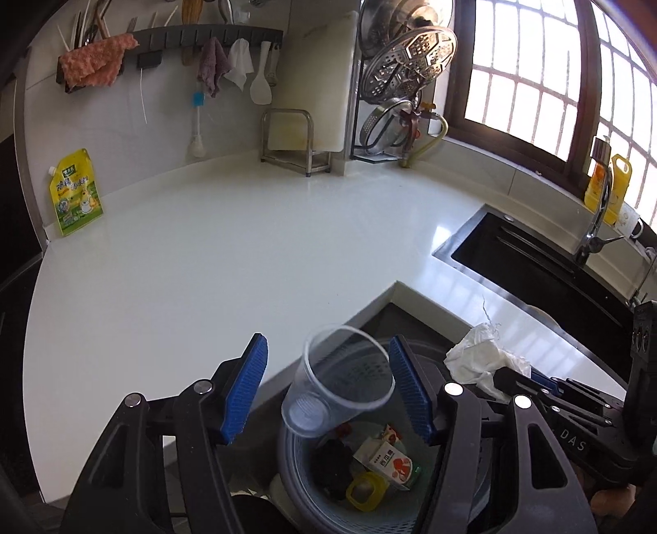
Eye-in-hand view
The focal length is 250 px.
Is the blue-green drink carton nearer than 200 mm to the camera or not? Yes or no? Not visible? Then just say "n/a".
n/a
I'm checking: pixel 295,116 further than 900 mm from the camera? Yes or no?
No.
